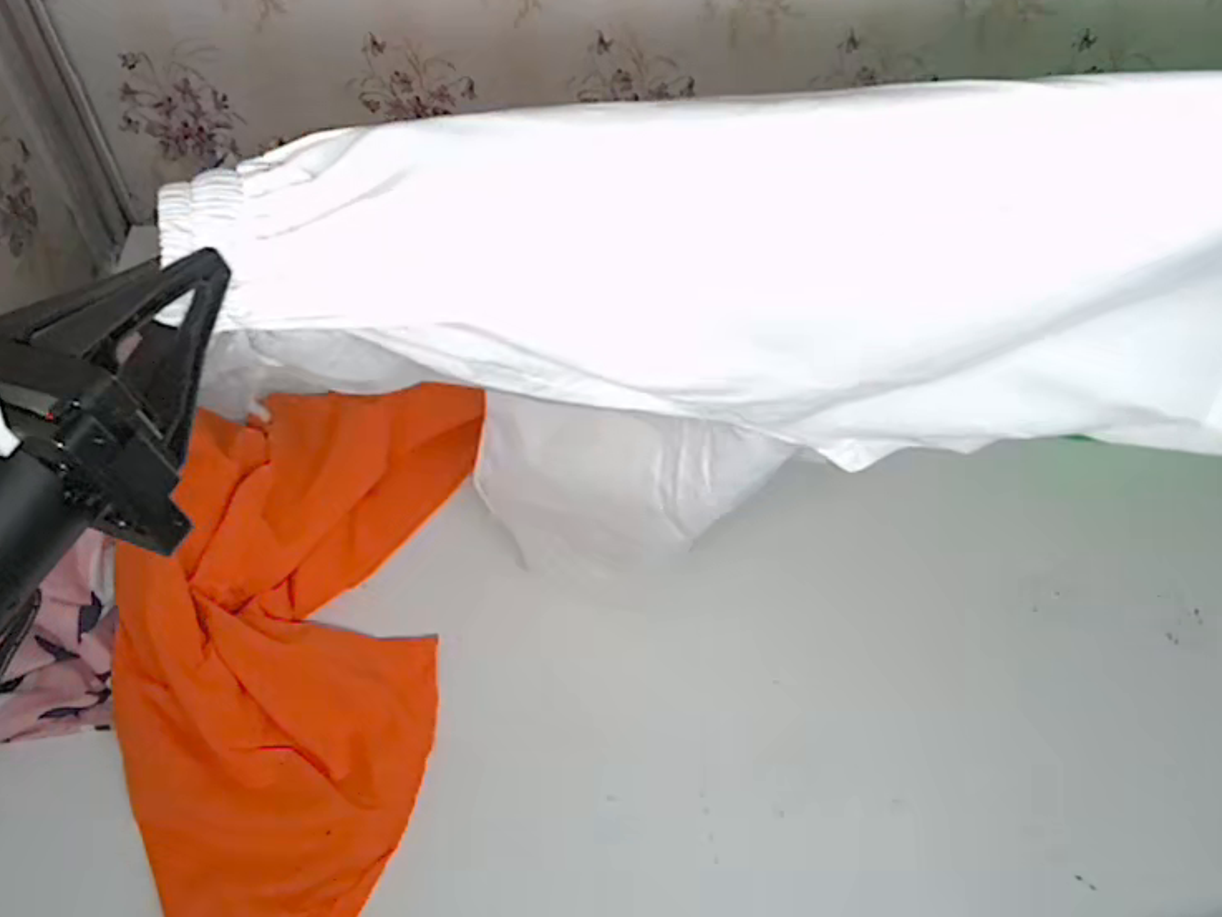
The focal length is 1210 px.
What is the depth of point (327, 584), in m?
0.946
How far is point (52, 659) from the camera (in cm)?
90.9
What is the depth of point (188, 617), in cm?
87.4
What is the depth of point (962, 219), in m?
0.456
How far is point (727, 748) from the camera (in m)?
0.912
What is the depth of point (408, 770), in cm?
87.6
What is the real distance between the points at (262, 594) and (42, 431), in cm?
59.6
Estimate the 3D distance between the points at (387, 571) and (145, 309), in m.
0.598
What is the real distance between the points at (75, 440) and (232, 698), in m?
0.568
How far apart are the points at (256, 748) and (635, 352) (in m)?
0.484
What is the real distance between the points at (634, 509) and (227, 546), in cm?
35.1
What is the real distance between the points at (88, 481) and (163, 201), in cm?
12.0
